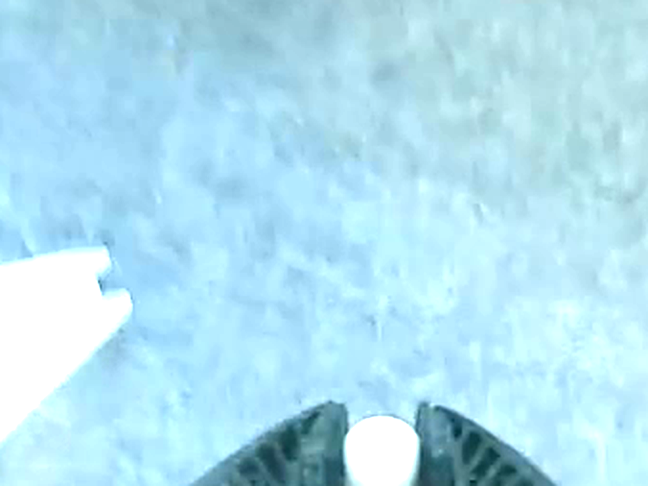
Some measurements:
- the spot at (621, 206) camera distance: 24.4 centimetres
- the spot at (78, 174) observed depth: 28.3 centimetres
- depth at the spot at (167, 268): 27.2 centimetres
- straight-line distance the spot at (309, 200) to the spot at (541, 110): 7.5 centimetres
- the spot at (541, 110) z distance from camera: 25.3 centimetres
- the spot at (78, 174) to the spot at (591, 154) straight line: 15.8 centimetres
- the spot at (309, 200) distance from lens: 26.5 centimetres
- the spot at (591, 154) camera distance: 24.8 centimetres
